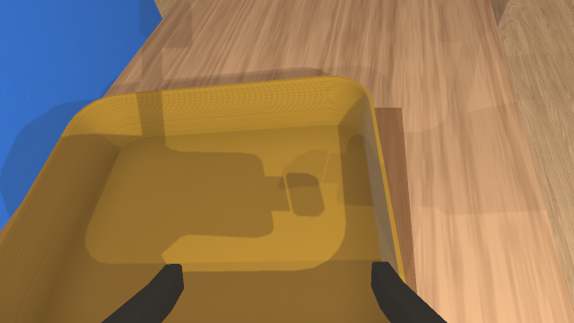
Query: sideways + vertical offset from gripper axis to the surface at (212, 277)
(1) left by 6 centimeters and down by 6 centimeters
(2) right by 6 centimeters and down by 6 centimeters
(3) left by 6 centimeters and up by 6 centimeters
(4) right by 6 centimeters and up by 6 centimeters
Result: 1
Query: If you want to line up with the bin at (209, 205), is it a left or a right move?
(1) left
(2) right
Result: 1
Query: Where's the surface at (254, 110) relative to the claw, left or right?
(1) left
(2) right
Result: 1
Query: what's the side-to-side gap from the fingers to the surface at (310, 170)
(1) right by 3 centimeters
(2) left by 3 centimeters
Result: 1
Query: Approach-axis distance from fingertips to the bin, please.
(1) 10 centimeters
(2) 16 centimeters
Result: 2
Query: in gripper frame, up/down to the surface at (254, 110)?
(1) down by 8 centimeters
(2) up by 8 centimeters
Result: 2
